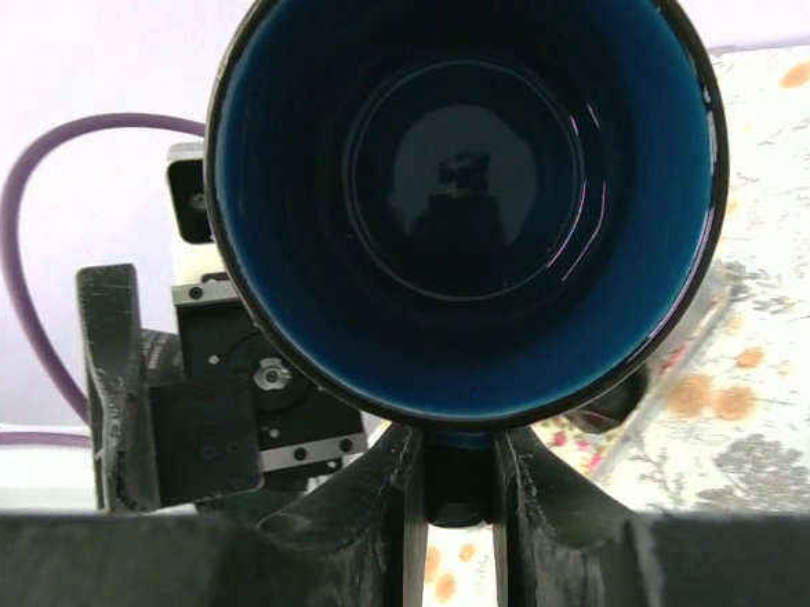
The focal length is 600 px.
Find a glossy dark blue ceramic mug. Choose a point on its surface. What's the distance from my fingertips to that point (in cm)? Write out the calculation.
Where the fingertips would meet: at (460, 411), depth ≈ 14.9 cm
Glossy dark blue ceramic mug: at (468, 148), depth ≈ 14.5 cm
Ahead = object depth - fingertip depth = 14.5 - 14.9 = -0.4 cm
Right of the fingertips ≈ 0.2 cm
Down from the fingertips ≈ -6.4 cm
Total distance = √(ahead² + right² + down²) = √((-0.4)² + 0.2² + (-6.4)²) = 6.4 cm
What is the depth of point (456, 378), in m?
0.12
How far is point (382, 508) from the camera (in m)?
0.08
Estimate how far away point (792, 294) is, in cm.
45.6
